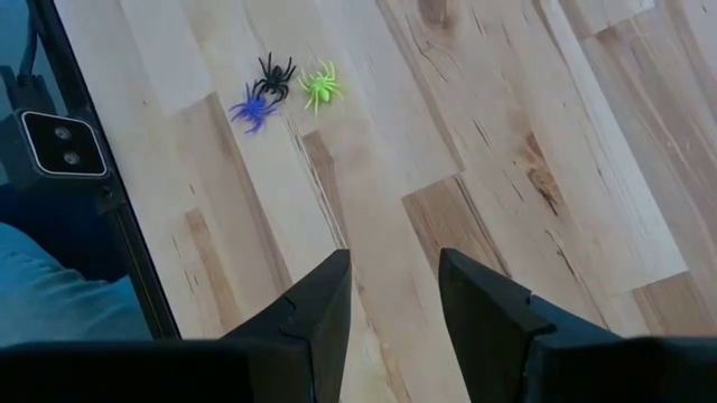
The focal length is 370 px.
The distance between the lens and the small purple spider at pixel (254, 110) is 25.0 centimeters.
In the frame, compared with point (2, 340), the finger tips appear higher.
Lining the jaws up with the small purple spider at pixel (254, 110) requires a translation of 8.6 centimeters to the left and 2.7 centimeters up.
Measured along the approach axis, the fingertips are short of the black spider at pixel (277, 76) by 16.4 centimeters.
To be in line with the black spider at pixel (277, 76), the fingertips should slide 7.0 centimeters to the left.
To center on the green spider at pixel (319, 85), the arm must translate left.
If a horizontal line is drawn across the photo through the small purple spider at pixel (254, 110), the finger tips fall below it.
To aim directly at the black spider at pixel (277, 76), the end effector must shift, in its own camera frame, up.
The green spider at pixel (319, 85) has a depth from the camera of 23.9 centimeters.
